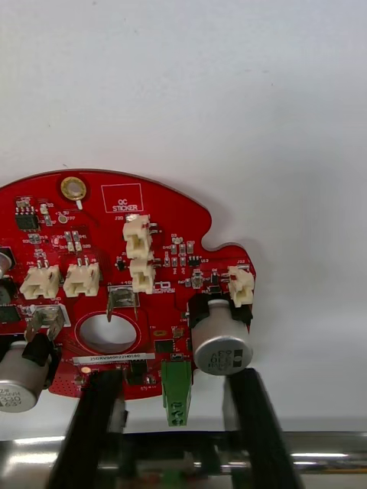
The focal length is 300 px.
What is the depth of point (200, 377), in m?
0.115
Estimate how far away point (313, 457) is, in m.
0.124
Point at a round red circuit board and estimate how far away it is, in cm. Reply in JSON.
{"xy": [115, 283], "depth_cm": 8.6}
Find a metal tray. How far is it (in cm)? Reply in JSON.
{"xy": [321, 461], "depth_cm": 12.4}
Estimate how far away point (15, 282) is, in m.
0.084
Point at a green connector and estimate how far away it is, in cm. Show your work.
Position in the image: (177, 394)
Edges: (176, 361), (176, 426)
Size in the image = 426 - 361 = 65 px
True size ~ 2.1 cm
Depth = focal length * true size / size in the image = 300 * 2.1 / 65 = 9.7 cm
